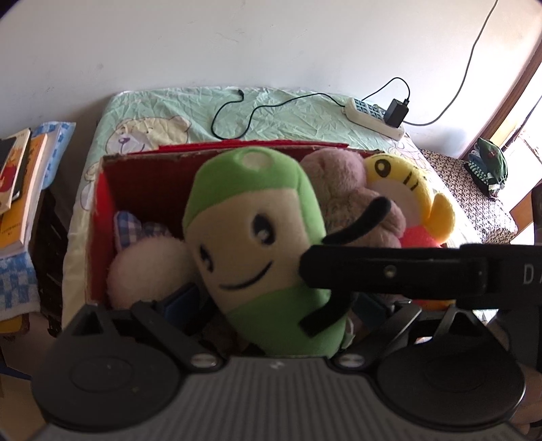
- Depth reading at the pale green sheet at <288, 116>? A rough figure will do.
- 51 centimeters.
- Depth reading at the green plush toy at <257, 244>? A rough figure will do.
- 11 centimeters.
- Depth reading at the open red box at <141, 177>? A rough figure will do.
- 18 centimeters.
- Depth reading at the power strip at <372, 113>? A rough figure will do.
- 58 centimeters.
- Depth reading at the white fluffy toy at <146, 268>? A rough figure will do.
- 13 centimeters.
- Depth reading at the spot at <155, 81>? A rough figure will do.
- 44 centimeters.
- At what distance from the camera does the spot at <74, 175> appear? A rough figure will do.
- 52 centimeters.
